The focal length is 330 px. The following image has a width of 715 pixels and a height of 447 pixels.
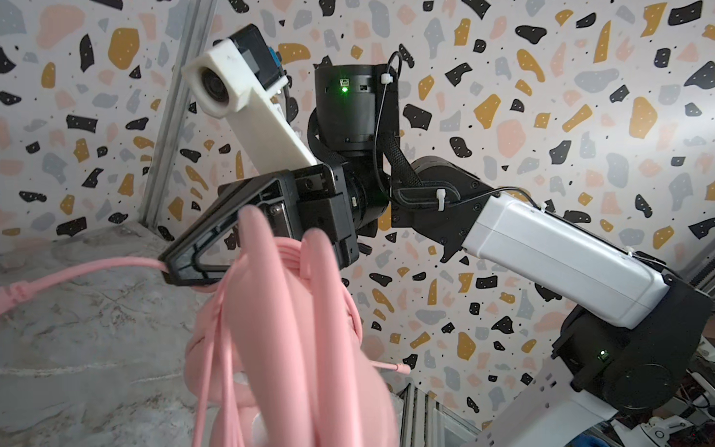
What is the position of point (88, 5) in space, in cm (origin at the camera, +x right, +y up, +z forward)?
(-38.6, 28.8, 50.0)

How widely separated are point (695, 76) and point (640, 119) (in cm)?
8.6

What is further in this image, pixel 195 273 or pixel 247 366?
pixel 195 273

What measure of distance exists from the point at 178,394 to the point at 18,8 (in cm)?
50.6

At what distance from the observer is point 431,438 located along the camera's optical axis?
63.8cm

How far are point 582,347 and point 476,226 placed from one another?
0.619ft

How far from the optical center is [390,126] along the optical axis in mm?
282

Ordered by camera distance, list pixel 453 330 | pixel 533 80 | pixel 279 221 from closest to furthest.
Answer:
pixel 279 221 < pixel 533 80 < pixel 453 330

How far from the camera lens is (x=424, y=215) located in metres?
0.276

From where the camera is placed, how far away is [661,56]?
22.70 inches

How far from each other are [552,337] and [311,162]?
2.250ft

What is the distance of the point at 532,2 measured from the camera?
0.606 m

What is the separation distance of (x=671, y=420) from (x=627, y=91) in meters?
1.060

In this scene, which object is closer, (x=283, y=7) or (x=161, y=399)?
(x=161, y=399)

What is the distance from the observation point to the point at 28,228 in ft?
1.796

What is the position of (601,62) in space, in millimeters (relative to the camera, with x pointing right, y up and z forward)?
(416, 253, 597)

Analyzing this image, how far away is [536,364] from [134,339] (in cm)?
77.9

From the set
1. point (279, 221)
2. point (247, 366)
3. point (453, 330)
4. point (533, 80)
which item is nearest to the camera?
point (247, 366)

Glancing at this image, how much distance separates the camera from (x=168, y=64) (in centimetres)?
66.8

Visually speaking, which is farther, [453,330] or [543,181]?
[453,330]

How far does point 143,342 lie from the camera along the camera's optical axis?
49.6 centimetres

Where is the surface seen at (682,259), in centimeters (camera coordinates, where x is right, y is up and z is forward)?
(59.3, -6.4, 60.1)

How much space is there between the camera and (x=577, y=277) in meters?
0.290
